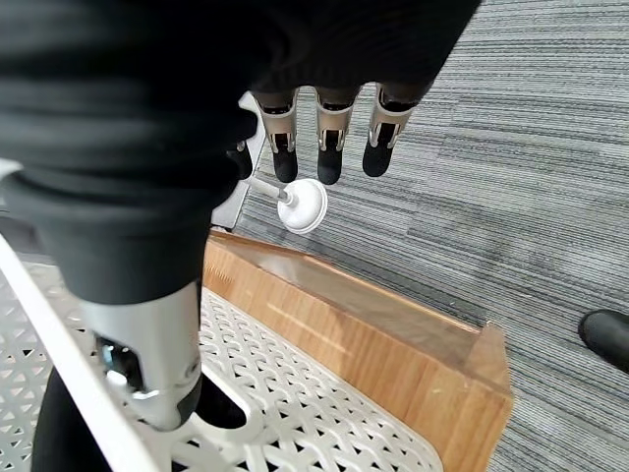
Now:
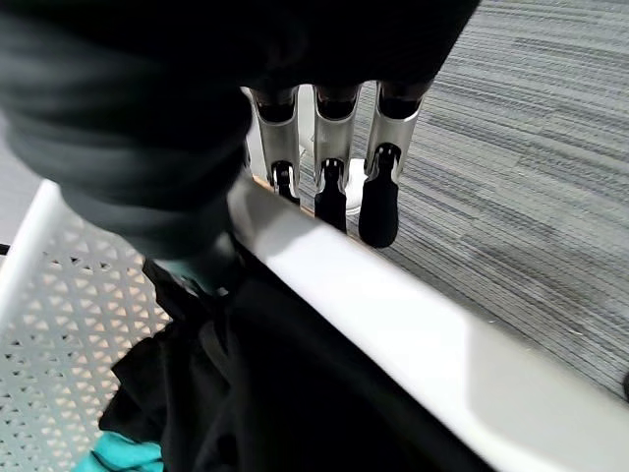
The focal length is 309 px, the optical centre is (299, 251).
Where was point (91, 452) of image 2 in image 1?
out of view
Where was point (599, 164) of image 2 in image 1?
[506, 141]
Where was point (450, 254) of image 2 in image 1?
[401, 249]
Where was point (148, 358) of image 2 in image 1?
hidden
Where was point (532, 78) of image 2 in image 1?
hidden
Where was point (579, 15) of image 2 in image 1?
hidden
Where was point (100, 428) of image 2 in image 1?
out of view
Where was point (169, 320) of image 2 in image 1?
hidden
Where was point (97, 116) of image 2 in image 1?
on the gripper
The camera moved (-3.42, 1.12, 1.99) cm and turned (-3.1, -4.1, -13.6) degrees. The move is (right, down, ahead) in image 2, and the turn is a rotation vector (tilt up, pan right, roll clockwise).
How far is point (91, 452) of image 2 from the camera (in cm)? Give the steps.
Same point in image 1: out of view, so can't triangulate
Estimated depth ≈ 26.5 cm
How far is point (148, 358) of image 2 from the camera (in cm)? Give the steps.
Same point in image 1: hidden, so can't triangulate
Estimated depth ≈ 23.9 cm
